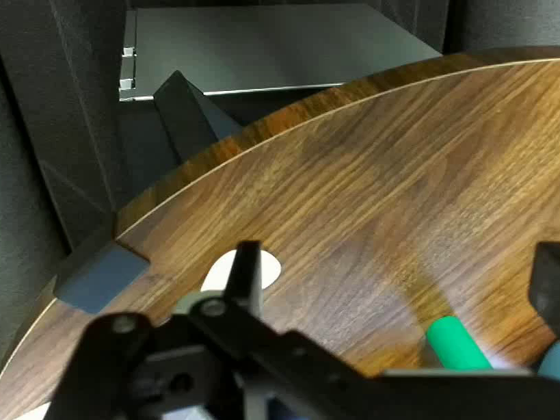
How far is it from the green block at (456, 343) over to point (515, 364)? Reply in plain English.
=> Straight-line distance, the green block at (456, 343) to point (515, 364): 12.5 centimetres.
Can you tell me whether the green block at (456, 343) or point (41, 120) is closer to the camera? Reply in plain English.
=> The nearer to the camera, of the green block at (456, 343) and point (41, 120), is the green block at (456, 343).
please estimate depth for point (160, 207)
Reply in plain English.
=> Looking through the camera, point (160, 207) is about 27.0 centimetres away.
Could you estimate how far point (491, 158) is from the camera? Reply in plain English.
=> The range from the camera to point (491, 158) is 30.1 centimetres.
Work out which of point (4, 169) and point (515, 364) is closer to the camera. Reply in plain English.
=> Between point (4, 169) and point (515, 364), the lens is nearest to point (515, 364).
Tell me if point (457, 239) is beyond 17 centimetres from the camera. True or false?
=> True.
